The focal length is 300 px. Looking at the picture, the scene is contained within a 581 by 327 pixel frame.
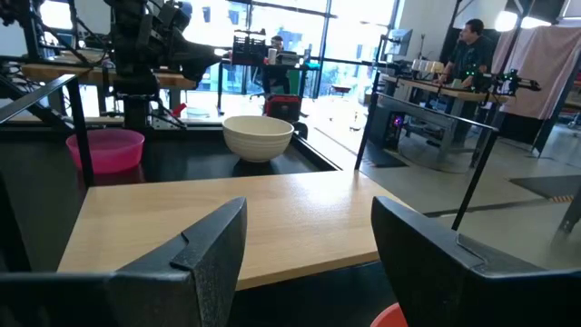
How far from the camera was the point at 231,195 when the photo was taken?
367 millimetres

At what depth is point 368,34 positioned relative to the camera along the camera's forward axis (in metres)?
4.80

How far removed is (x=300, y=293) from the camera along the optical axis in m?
0.30

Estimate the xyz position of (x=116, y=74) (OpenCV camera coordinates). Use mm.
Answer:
(-353, -180, 602)

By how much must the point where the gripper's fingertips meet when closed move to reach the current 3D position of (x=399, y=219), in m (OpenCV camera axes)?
(0.022, -0.002, -0.023)

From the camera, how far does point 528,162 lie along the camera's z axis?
439.0 cm

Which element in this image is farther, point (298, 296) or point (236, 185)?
point (236, 185)

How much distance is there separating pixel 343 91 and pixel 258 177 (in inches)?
191.24

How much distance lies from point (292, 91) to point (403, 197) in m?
2.53

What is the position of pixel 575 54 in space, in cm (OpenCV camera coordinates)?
(437.2, -165.1, 446.2)

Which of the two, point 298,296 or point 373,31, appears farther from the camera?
point 373,31

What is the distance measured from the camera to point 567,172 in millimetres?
4110

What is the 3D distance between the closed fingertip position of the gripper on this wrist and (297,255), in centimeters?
18.9

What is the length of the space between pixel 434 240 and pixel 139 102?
0.70 metres

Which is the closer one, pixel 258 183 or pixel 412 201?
pixel 258 183

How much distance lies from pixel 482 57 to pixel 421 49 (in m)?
1.55

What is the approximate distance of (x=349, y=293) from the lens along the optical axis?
30.6cm

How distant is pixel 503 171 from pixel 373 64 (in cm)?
248.7

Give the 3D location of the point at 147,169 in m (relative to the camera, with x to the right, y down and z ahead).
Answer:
(-0.260, 0.013, 0.542)

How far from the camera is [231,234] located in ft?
0.27

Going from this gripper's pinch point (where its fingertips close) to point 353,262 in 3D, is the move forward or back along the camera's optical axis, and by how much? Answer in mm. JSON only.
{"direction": "forward", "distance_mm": 190}

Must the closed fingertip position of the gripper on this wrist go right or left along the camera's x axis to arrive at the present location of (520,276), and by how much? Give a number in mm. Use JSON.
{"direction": "right", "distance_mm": 29}

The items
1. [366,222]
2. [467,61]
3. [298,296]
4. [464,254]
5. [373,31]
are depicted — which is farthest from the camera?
[373,31]

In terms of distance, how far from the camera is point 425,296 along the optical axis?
2.96 inches

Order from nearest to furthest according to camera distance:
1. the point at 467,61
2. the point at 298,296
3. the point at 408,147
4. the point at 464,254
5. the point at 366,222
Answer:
the point at 464,254
the point at 298,296
the point at 366,222
the point at 467,61
the point at 408,147

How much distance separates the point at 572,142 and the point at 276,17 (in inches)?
210.78

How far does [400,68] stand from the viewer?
4.66 m
